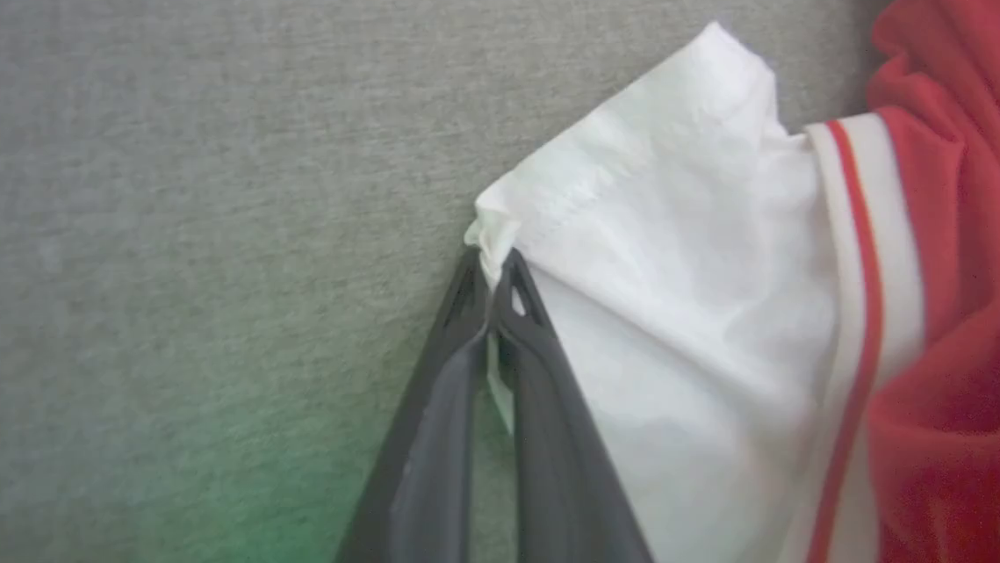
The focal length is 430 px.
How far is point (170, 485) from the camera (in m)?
0.081
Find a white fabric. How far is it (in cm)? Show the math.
Position in the image: (659, 212)
Endpoints: (592, 112), (803, 463)
Span in the image = √((803 − 592)² + (463 − 112)²) = 410 px
Real span ≈ 10.3 cm
Depth = focal length × real span / span in the image = 430 × 10.3 / 410 = 10.8 cm
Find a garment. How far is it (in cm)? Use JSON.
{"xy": [788, 278], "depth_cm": 10.9}
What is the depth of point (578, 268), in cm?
10.1
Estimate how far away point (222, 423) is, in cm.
8.4
